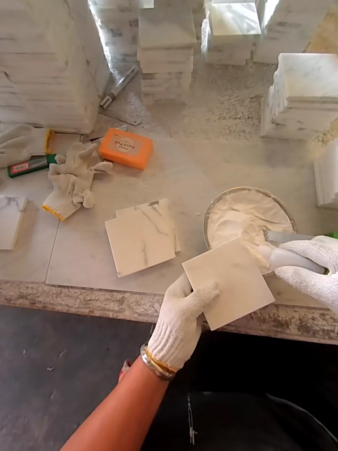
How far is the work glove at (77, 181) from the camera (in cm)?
42.7
